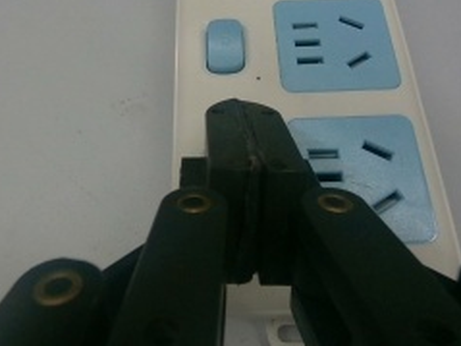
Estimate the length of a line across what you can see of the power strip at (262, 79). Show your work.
Actual size ≈ 6.9 cm
Endpoints: (176, 79), (415, 79)
Size in the image = 415 − 176 = 239 px
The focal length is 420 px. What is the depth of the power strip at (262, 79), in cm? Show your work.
Depth = focal length × actual size / size in the image = 420 × 6.9 / 239 = 12.1 cm
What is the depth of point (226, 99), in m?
0.12
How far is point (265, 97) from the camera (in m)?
0.12
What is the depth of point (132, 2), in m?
0.18
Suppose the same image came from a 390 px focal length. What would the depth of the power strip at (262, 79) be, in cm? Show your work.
Depth = focal length × actual size / size in the image = 390 × 6.9 / 239 = 11.3 cm
